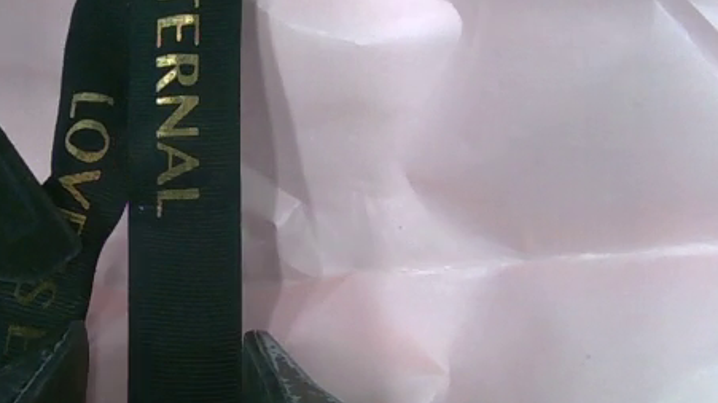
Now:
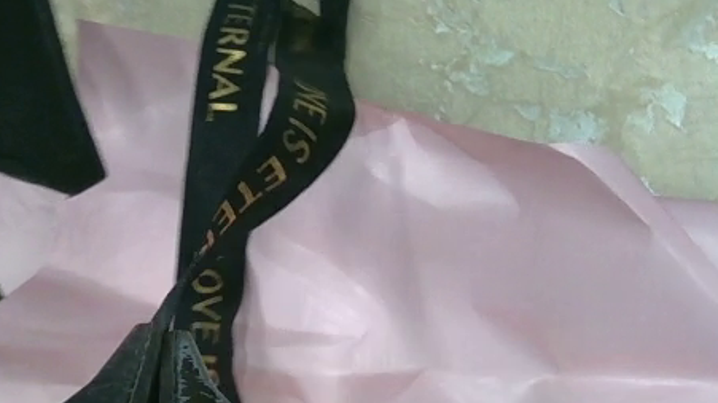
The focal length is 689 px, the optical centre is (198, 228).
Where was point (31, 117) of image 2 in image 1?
moved
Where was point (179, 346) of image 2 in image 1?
on the gripper
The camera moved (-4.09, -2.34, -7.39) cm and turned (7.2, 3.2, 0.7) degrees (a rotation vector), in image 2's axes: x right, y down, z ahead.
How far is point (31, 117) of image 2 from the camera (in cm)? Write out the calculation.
Match in image 1: it moved, so can't triangulate
Depth by eye ≈ 17.4 cm
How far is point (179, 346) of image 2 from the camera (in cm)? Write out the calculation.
Match in image 1: it moves with the camera, so can't triangulate
Depth by eye ≈ 12.9 cm
